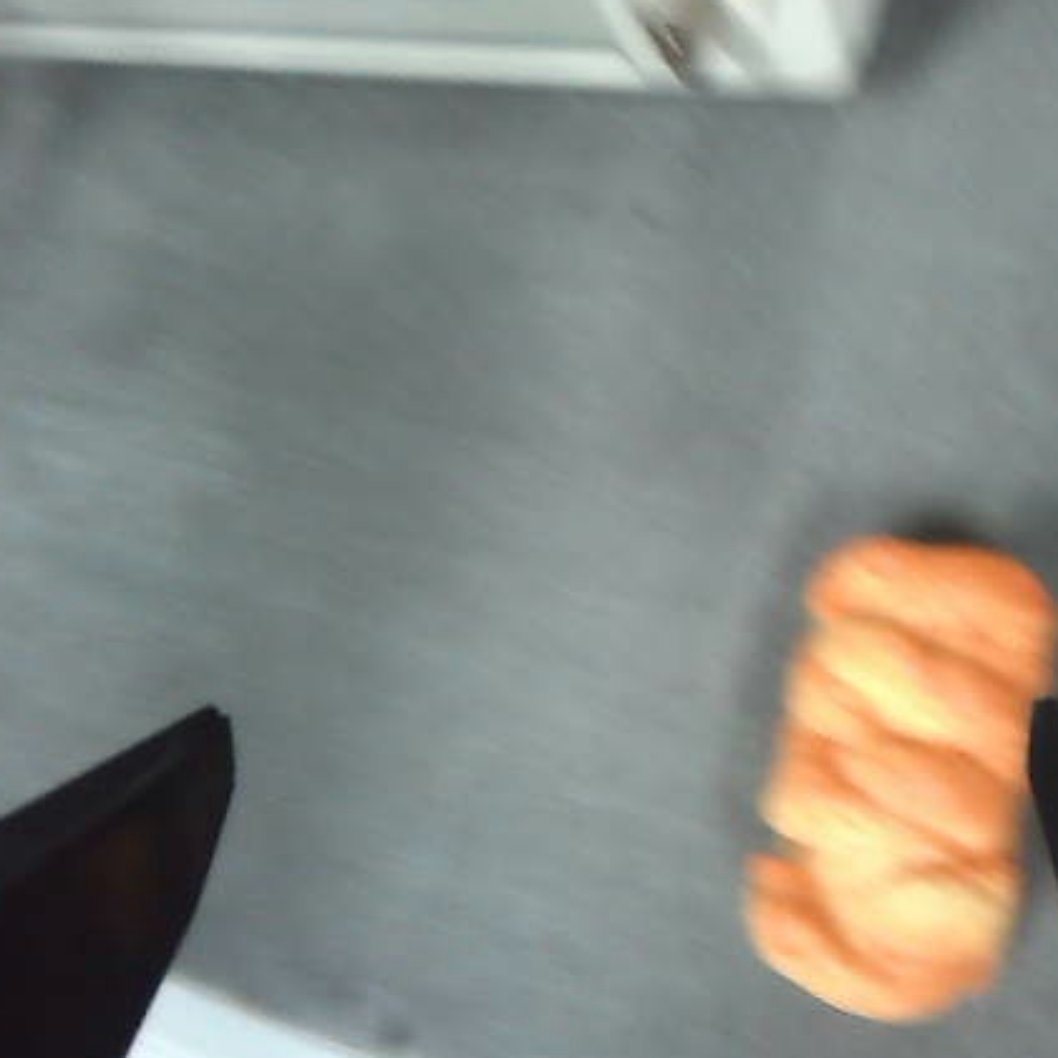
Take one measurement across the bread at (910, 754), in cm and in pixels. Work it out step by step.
True size ~ 10.8 cm
Edges: (860, 1014), (951, 544)
Apparent size = sqrt((951 - 860)**2 + (1014 - 544)**2) = 479 px
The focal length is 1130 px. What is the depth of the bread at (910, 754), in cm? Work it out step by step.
Depth = focal length * true size / apparent size = 1130 * 10.8 / 479 = 25.5 cm
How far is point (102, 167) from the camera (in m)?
0.437
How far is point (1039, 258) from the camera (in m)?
0.310
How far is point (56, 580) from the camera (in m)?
0.393
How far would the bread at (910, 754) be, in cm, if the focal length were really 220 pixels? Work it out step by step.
Depth = focal length * true size / apparent size = 220 * 10.8 / 479 = 5.0 cm
